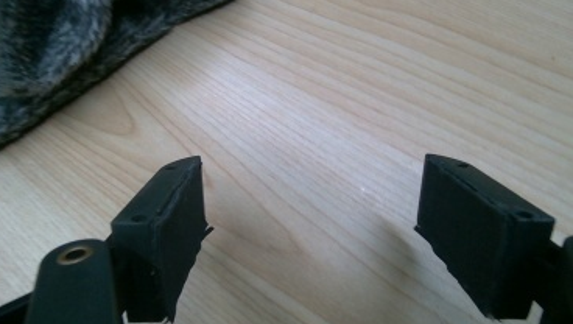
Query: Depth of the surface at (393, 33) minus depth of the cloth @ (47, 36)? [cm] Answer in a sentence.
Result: Measured from the camera, the surface at (393, 33) sits behind the cloth @ (47, 36) by 3.2 centimeters.
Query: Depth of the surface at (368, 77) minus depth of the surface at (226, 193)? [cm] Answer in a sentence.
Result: Measured from the camera, the surface at (368, 77) sits behind the surface at (226, 193) by 2.5 centimeters.
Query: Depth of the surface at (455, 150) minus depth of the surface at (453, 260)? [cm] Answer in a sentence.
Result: Measured from the camera, the surface at (455, 150) sits behind the surface at (453, 260) by 5.7 centimeters.
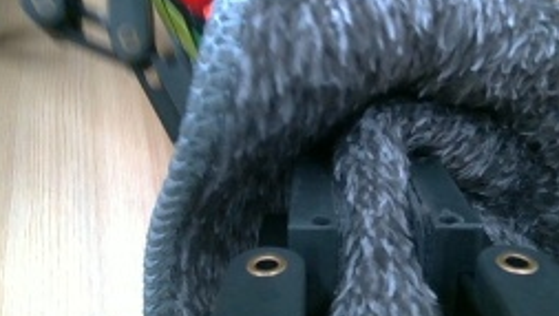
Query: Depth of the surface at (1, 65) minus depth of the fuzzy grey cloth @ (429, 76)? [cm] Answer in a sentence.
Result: Measured from the camera, the surface at (1, 65) sits behind the fuzzy grey cloth @ (429, 76) by 19.8 centimeters.
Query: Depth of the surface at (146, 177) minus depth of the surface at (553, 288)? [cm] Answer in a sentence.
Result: Measured from the camera, the surface at (146, 177) sits behind the surface at (553, 288) by 16.3 centimeters.
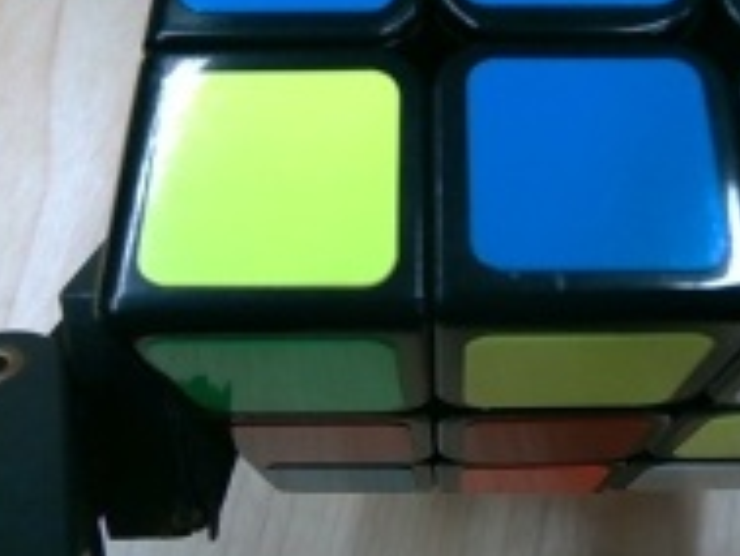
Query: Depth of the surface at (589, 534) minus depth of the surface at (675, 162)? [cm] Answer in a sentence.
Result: Measured from the camera, the surface at (589, 534) sits behind the surface at (675, 162) by 5.8 centimeters.
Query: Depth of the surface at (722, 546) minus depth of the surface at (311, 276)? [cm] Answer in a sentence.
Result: Measured from the camera, the surface at (722, 546) sits behind the surface at (311, 276) by 5.5 centimeters.
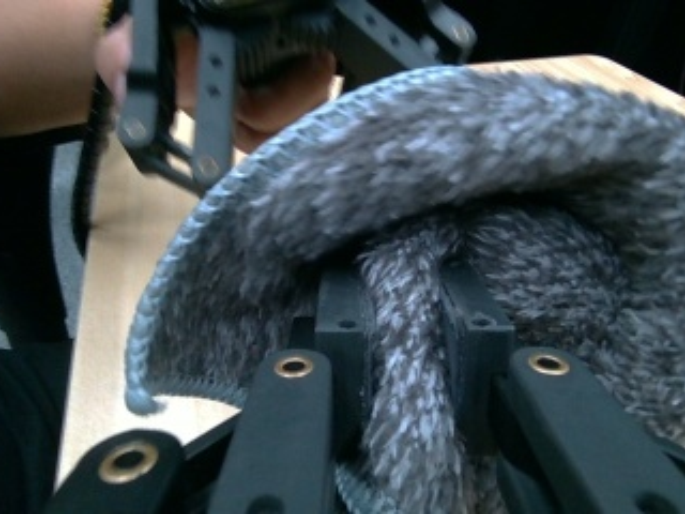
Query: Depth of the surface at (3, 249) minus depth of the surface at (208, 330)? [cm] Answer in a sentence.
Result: Measured from the camera, the surface at (3, 249) sits behind the surface at (208, 330) by 32.4 centimeters.
